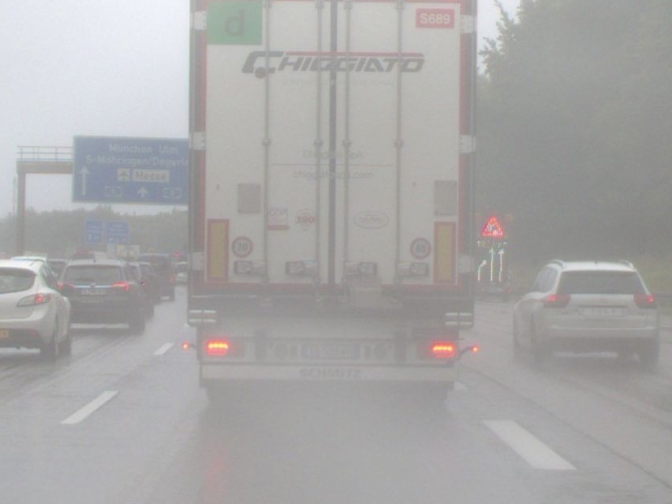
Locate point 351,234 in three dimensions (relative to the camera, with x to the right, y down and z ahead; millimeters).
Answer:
(142, -156, 24921)

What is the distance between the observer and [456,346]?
24983mm

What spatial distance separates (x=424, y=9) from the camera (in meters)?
24.9

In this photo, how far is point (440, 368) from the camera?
81.8ft

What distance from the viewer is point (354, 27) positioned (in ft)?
81.6

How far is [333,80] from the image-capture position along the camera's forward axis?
24.8 m

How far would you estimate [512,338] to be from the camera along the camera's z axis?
24911 millimetres

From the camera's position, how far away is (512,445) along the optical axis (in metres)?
24.8

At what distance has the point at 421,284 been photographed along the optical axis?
81.4 ft

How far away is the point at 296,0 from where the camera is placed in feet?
81.9
